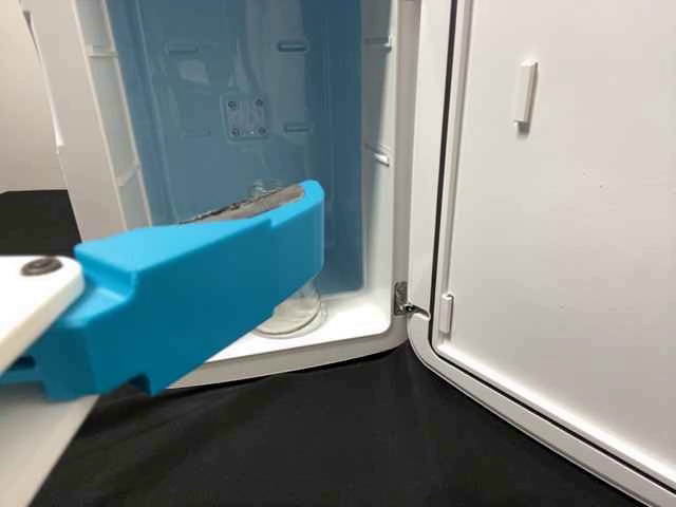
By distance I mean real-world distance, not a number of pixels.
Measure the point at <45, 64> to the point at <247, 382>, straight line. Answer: 29.0cm
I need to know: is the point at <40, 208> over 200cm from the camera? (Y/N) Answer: N
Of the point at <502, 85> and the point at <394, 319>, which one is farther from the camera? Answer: the point at <394, 319>
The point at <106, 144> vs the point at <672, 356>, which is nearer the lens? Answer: the point at <672, 356>
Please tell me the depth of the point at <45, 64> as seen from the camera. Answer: 28.6cm
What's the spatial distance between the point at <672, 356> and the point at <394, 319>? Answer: 21.8cm
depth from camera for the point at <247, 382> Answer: 42.4cm
